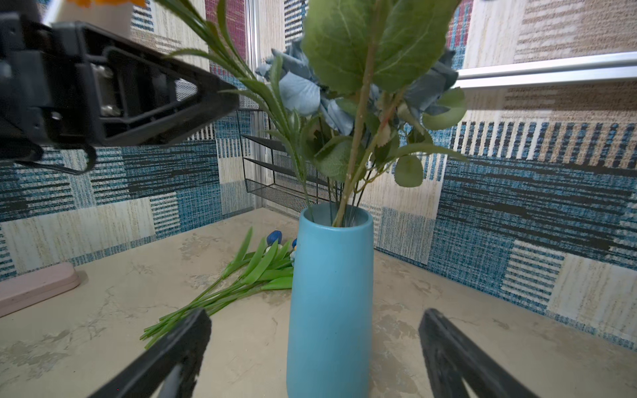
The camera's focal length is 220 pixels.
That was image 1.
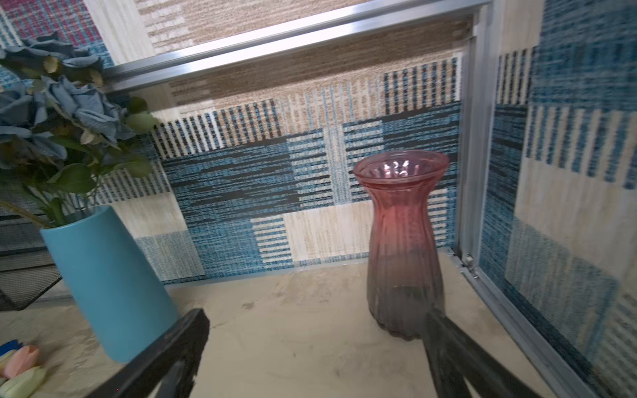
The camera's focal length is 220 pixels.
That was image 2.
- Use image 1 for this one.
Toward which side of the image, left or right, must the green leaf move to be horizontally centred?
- Left
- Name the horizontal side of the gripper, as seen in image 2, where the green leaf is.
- Left
